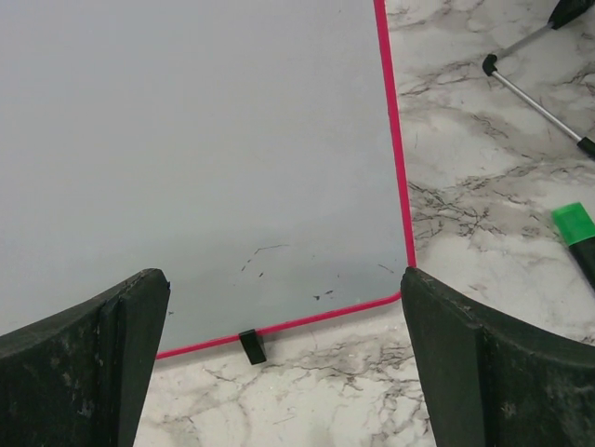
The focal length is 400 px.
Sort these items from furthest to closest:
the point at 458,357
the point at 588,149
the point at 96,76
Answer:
the point at 588,149
the point at 96,76
the point at 458,357

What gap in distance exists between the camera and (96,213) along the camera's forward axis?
256 millimetres

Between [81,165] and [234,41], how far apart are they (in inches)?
4.62

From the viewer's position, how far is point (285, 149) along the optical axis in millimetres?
250

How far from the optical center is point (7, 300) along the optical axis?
11.04 inches

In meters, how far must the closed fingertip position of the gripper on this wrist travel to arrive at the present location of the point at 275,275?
0.143

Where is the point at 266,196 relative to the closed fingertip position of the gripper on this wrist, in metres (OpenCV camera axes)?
(-0.015, -0.037, 0.114)

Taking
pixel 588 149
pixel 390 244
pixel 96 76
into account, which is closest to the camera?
pixel 96 76

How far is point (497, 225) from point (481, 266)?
0.140ft

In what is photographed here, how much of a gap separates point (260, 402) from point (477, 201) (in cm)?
25.6

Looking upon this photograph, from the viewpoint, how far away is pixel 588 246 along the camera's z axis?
0.320 metres

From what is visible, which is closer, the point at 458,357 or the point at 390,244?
the point at 458,357

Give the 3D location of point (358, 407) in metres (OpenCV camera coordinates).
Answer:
(0.047, 0.141, 0.307)

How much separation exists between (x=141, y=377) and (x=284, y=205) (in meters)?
0.158

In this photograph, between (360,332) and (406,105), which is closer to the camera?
(360,332)

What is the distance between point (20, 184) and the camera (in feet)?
0.788

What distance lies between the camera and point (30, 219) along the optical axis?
0.251 meters

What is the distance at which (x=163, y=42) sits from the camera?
21.9cm

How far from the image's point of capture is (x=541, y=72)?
41.6cm

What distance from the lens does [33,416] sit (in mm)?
76

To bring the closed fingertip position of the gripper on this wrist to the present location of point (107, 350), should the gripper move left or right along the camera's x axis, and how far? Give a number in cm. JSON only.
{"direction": "left", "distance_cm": 4.4}

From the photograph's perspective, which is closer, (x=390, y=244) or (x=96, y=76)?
(x=96, y=76)

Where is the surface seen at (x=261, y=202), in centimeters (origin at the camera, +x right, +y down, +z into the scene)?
(-2.3, -1.4, 26.4)

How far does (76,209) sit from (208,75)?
0.119 meters

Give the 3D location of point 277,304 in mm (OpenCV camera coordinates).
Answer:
(-15, 60, 303)

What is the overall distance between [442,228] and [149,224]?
24.6cm

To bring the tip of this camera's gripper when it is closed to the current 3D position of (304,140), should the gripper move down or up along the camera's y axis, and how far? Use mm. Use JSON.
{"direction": "up", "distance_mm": 71}
